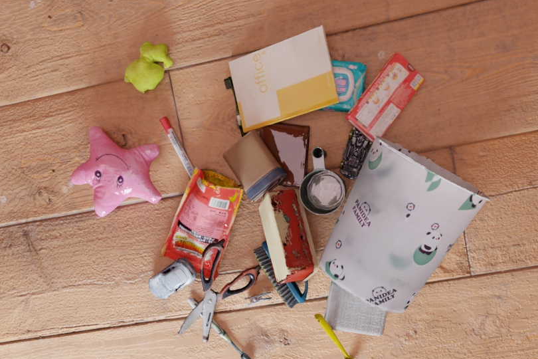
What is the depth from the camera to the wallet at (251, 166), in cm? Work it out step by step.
Edge pixels: (236, 142), (271, 190)
Actual span across the view ≈ 11.4 cm
Apparent span = √((271 − 236)² + (190 − 142)²) = 59 px
Focal length ≈ 610 px
Depth = focal length × actual span ÷ apparent span = 610 × 11.4 ÷ 59 = 117.9 cm
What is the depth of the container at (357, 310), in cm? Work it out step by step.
Edge pixels: (326, 304), (386, 316)
Actual span across the view ≈ 11.8 cm
Apparent span = √((386 − 326)² + (316 − 304)²) = 61 px
Depth = focal length × actual span ÷ apparent span = 610 × 11.8 ÷ 61 = 118.0 cm
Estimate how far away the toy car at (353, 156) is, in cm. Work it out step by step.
Edge pixels: (362, 133), (343, 176)
Actual span across the view ≈ 9.0 cm
Apparent span = √((362 − 343)² + (176 − 133)²) = 47 px
Depth = focal length × actual span ÷ apparent span = 610 × 9.0 ÷ 47 = 116.8 cm
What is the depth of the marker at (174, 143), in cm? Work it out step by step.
Edge pixels: (162, 117), (192, 174)
Actual span across the view ≈ 13.1 cm
Apparent span = √((192 − 162)² + (174 − 117)²) = 64 px
Depth = focal length × actual span ÷ apparent span = 610 × 13.1 ÷ 64 = 124.9 cm
